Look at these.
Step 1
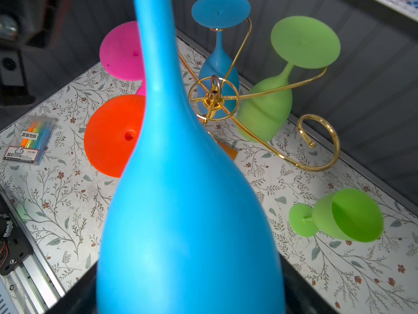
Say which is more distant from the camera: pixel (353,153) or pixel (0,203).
Pixel (353,153) is the farther one.
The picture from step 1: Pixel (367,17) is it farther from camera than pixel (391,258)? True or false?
False
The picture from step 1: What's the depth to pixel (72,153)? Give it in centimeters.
Pixel (72,153) sits about 49.1 cm away.
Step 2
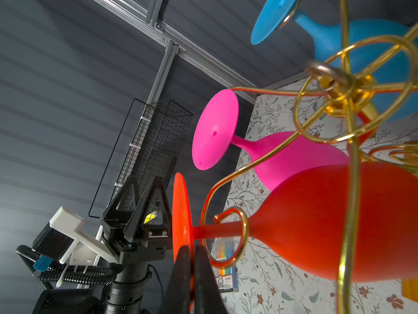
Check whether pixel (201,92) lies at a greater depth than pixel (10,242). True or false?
True
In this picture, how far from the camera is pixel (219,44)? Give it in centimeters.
It's 60.4 cm away.
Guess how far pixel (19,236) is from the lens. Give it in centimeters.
Around 45.4 cm.
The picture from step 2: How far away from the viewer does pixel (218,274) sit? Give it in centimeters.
It's about 58.4 cm away.
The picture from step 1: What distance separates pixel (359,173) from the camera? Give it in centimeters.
About 55.5 cm from the camera.
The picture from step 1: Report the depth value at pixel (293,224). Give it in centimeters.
Looks like 47.8 cm.
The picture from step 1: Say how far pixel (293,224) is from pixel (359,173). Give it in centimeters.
Approximately 25.6 cm.
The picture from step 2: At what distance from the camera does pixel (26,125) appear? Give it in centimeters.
45.0 cm or so.
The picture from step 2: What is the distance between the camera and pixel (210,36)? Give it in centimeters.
About 58.3 cm from the camera.
